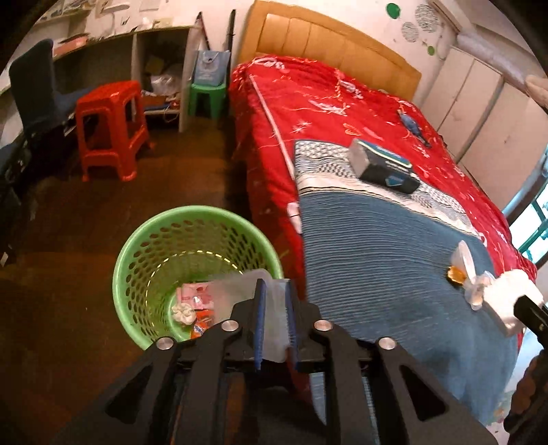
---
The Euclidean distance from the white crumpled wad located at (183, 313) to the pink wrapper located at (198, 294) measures 0.063 m.
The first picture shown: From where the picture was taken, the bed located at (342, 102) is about 0.853 m away.
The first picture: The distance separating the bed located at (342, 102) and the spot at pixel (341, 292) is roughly 0.974 m.
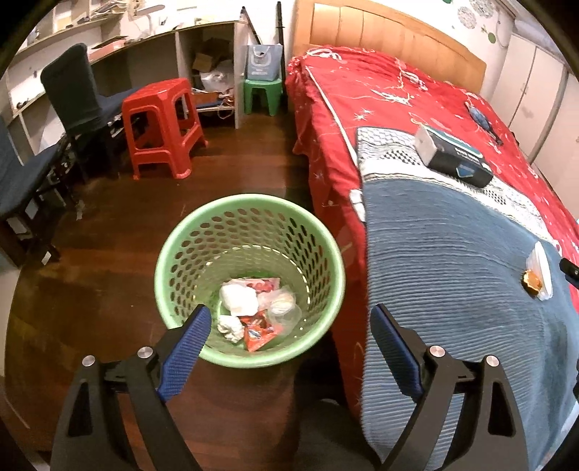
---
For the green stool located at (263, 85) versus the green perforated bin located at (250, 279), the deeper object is the green stool.
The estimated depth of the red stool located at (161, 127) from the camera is 0.783 m.
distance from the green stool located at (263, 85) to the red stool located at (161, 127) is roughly 0.849 m
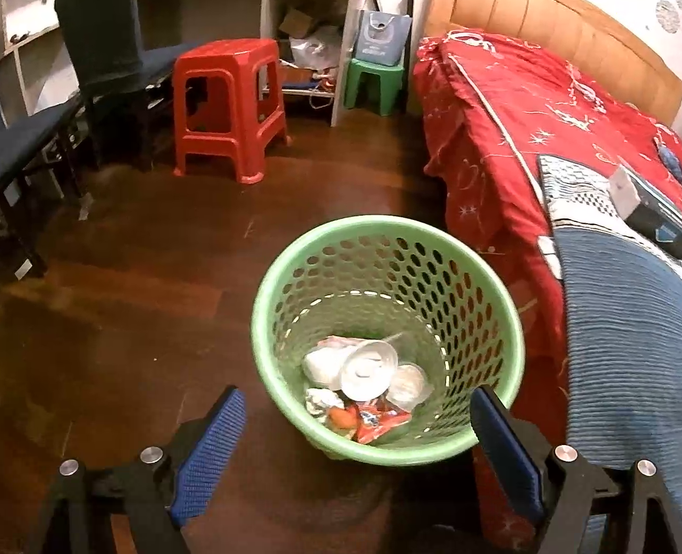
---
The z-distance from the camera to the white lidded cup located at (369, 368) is 0.458 m.
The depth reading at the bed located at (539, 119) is 0.501 m.
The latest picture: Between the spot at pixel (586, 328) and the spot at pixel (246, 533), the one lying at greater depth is the spot at pixel (246, 533).
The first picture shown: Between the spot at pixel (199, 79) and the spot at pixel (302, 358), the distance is 1.739 m.
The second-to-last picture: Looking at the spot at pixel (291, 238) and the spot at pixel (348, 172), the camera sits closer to the spot at pixel (348, 172).
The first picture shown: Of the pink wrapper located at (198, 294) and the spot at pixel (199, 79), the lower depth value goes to the pink wrapper located at (198, 294).
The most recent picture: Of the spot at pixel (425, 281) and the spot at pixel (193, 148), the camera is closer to the spot at pixel (425, 281).
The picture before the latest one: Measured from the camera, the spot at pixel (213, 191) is 0.962 m away.
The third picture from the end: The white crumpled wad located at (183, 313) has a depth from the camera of 0.422 m.
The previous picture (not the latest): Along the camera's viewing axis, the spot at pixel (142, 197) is 0.913 m out.
